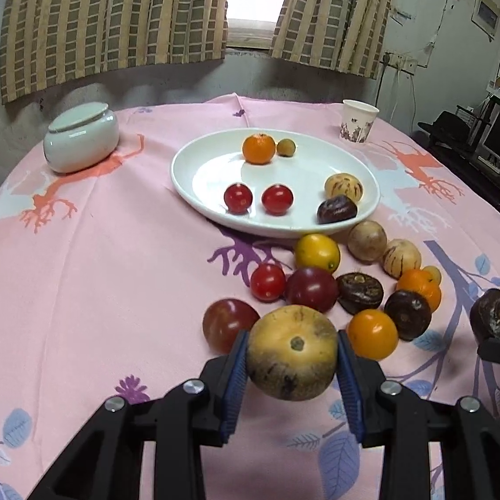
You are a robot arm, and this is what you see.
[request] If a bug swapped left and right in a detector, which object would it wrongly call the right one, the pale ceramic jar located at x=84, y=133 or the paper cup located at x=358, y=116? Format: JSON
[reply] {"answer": "the pale ceramic jar"}
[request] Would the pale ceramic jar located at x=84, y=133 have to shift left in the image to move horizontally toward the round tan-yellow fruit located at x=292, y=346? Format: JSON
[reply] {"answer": "no"}
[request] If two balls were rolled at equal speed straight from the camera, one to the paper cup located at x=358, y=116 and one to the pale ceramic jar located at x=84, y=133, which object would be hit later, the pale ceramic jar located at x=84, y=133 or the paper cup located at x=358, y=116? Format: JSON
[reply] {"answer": "the paper cup"}
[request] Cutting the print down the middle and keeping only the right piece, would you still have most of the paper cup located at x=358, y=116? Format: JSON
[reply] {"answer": "yes"}
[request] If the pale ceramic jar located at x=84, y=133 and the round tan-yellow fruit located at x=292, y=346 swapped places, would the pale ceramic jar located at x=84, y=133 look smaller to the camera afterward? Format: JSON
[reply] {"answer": "no"}
